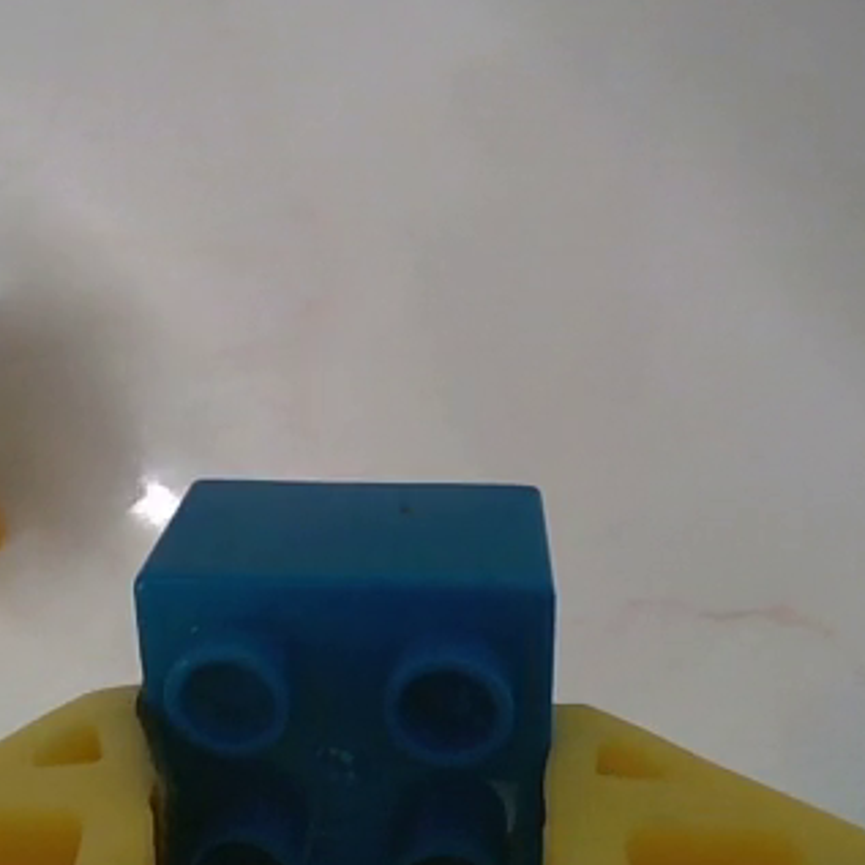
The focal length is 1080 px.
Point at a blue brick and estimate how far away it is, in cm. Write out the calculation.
Position in the image: (345, 590)
Endpoints: (144, 705), (553, 712)
Apparent size = sqrt((553 - 144)**2 + (712 - 705)**2) = 409 px
Real size ~ 3.2 cm
Distance = focal length * real size / apparent size = 1080 * 3.2 / 409 = 8.4 cm
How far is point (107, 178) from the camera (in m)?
0.21
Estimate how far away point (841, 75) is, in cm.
18.2
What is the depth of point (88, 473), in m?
0.22
